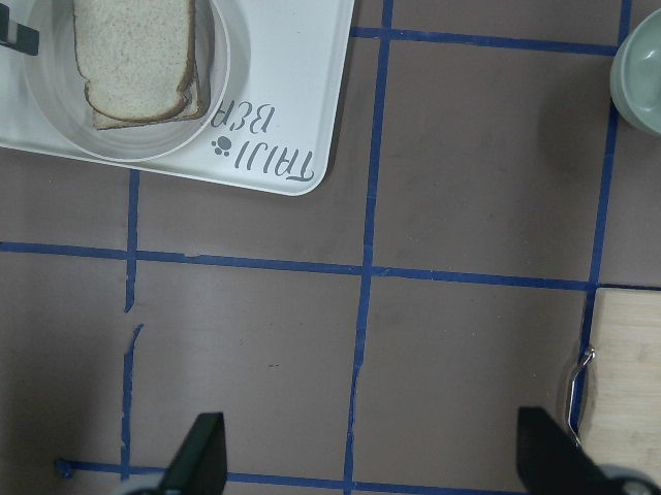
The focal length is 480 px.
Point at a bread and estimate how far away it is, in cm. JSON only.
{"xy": [134, 43], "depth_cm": 43.5}
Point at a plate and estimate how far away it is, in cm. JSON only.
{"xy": [56, 83], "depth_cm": 48.4}
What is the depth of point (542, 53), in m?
0.476
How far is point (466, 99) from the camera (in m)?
0.482
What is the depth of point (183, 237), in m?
0.498
